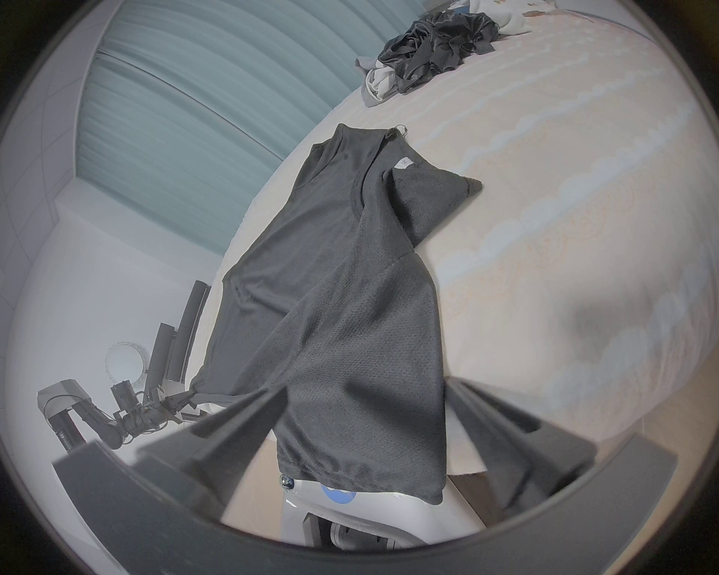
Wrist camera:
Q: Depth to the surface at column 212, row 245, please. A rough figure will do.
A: That's 216 cm.
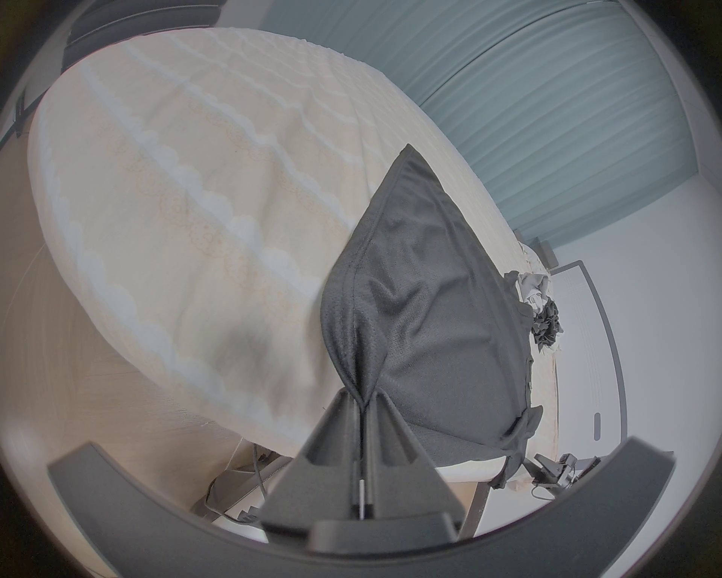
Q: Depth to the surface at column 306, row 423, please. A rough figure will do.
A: That's 10 cm.
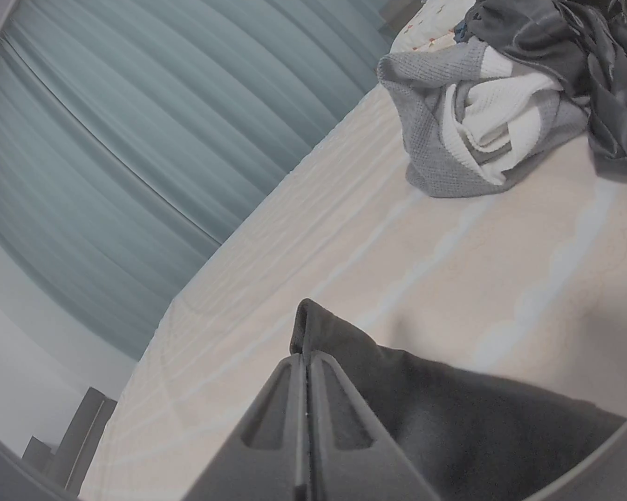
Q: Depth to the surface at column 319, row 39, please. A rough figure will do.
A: That's 97 cm.
